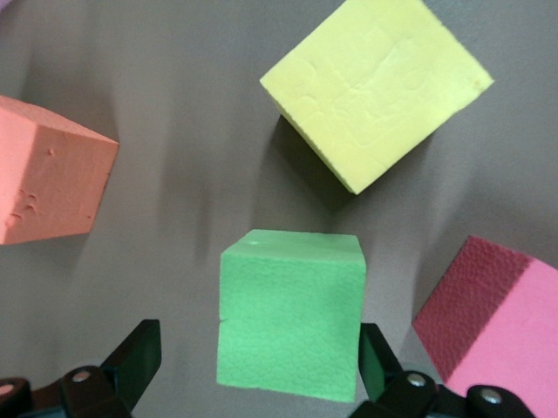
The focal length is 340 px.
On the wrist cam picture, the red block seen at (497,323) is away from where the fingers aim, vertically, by 1 inch up.
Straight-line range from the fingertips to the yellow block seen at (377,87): 5 inches.
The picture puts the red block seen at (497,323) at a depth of 5 inches.
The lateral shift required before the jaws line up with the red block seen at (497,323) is 4 inches to the right.
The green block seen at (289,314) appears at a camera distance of 5 inches.
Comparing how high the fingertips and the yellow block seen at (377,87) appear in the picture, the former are lower.
